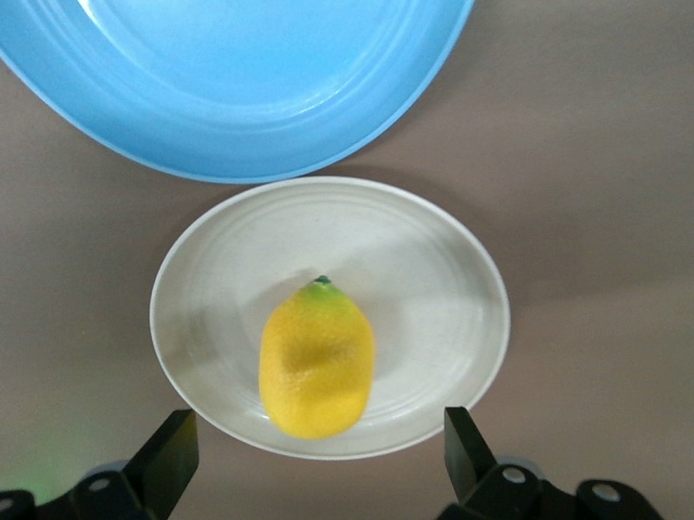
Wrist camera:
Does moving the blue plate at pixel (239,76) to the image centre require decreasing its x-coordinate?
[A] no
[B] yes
A
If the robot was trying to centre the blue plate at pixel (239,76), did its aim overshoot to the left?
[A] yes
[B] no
B
